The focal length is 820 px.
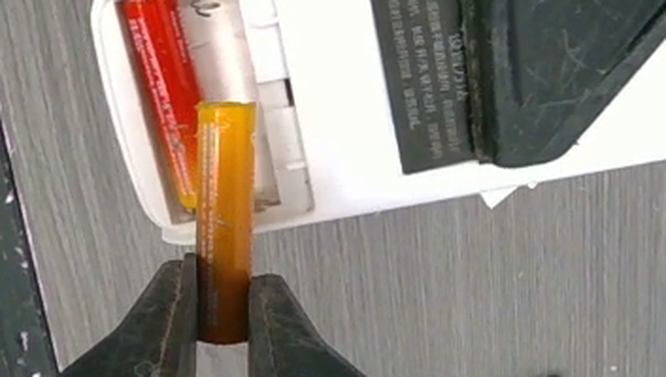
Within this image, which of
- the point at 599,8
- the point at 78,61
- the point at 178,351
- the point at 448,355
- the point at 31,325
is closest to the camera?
the point at 178,351

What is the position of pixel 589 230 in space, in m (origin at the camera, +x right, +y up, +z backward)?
(0.130, -0.022, -0.438)

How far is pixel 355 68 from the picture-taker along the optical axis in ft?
0.486

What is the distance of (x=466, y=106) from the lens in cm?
15.1

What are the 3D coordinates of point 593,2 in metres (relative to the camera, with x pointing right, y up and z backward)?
(0.041, 0.029, -0.135)

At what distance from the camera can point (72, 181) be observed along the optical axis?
0.335 m

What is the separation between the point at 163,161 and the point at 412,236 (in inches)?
10.07

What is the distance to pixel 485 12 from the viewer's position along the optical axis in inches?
5.23

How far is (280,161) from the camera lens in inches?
6.09

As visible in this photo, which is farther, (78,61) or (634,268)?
(634,268)

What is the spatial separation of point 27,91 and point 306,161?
20.5cm

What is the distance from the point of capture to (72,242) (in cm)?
34.3

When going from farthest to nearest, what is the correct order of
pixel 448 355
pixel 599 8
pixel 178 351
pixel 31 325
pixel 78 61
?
pixel 448 355, pixel 31 325, pixel 78 61, pixel 599 8, pixel 178 351

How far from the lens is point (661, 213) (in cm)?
45.1

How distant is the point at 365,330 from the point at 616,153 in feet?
0.871

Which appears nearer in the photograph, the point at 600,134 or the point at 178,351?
the point at 178,351

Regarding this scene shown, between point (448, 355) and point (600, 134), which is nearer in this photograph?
point (600, 134)

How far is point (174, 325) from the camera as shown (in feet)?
0.346

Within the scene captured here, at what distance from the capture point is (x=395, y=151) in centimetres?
15.4

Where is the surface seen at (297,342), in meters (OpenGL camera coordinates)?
(-0.005, -0.019, -0.101)

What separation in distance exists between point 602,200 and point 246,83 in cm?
32.3

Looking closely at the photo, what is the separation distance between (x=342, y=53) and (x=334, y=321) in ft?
0.884

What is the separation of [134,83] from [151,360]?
0.237 ft
